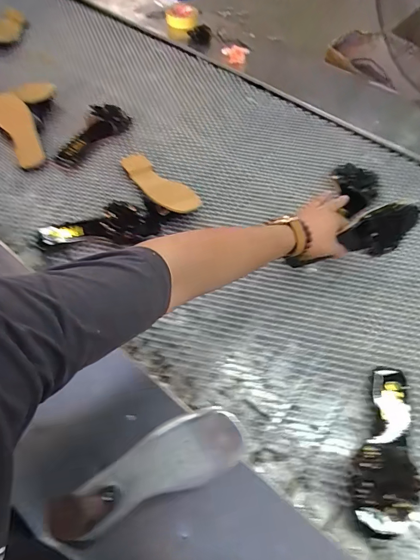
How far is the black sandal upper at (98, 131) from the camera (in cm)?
94.4
